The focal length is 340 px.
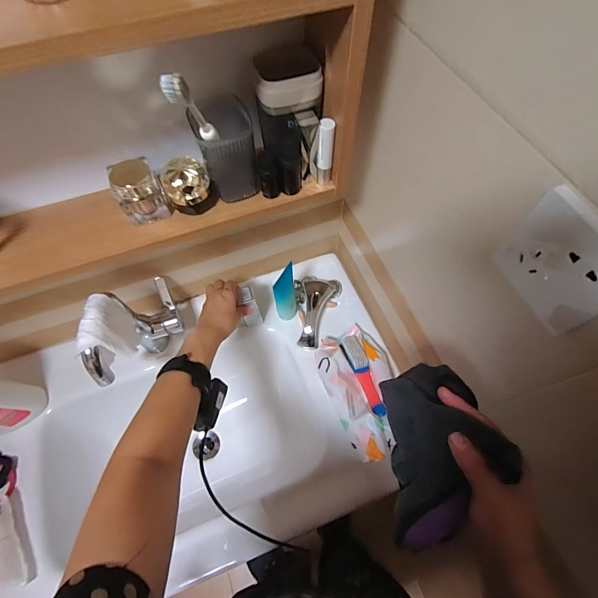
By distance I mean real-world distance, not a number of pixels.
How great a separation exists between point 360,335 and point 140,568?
48.7 centimetres

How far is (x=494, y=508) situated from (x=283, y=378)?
48.6 centimetres

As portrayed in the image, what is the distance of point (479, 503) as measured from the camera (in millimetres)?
270

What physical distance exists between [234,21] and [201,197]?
17.0 cm

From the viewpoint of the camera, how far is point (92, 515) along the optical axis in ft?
0.934

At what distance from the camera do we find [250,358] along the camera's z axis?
0.743 meters

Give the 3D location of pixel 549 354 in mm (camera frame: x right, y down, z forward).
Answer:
(212, 47, 288)

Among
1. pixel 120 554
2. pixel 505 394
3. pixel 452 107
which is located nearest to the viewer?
pixel 120 554

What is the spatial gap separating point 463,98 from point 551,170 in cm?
10.8

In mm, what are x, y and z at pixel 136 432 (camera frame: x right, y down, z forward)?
(-169, 139, 352)

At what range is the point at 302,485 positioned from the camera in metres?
0.583

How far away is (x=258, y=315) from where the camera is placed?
0.671 m

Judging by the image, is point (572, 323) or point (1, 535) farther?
point (1, 535)

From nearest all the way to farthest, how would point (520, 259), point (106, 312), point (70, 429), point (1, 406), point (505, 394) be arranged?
1. point (520, 259)
2. point (505, 394)
3. point (106, 312)
4. point (1, 406)
5. point (70, 429)

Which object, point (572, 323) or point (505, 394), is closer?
point (572, 323)

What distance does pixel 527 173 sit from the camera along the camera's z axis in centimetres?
25.7

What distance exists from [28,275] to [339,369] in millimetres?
459

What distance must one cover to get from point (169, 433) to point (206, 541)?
29.5 centimetres

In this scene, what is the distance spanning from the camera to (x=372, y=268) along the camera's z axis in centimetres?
61.3

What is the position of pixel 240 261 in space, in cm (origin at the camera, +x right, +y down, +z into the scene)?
(-12.4, -8.0, 71.3)

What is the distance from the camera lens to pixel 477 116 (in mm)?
288

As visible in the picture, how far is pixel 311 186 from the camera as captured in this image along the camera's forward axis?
42.0 cm
